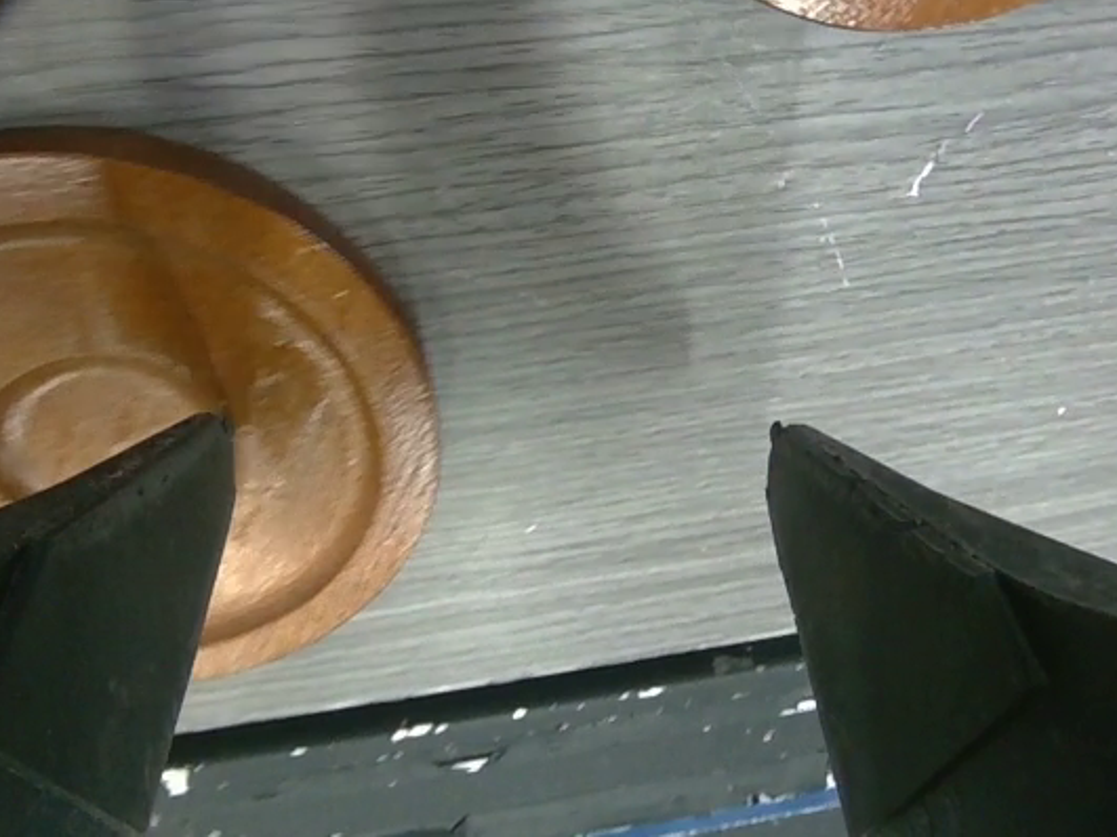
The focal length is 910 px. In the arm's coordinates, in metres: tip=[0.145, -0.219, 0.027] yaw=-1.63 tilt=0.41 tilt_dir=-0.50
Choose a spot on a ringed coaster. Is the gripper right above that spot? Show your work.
Ringed coaster: pixel (76, 289)
Spot straight below the gripper: (480, 386)
Error right in the image ≈ -0.062 m
Error up in the image ≈ 0.029 m
Image right, in the arm's axes = (cos(yaw), sin(yaw)) = (cos(-1.63), sin(-1.63)) = (-0.059, -0.998)
Image up, in the arm's axes = (-sin(yaw), cos(yaw)) = (0.998, -0.059)
Move = error right * image right + error up * image up = -0.062 * (-0.059, -0.998) + 0.029 * (0.998, -0.059) = (0.033, 0.060) m
Target = tip + move = (0.145, -0.219) + (0.033, 0.060) = (0.178, -0.159) m
Distance to move = sqrt(0.033^2 + 0.060^2) = 0.068 m
Lined up (within 0.02 m)? 0.068 >= 0.02, so no
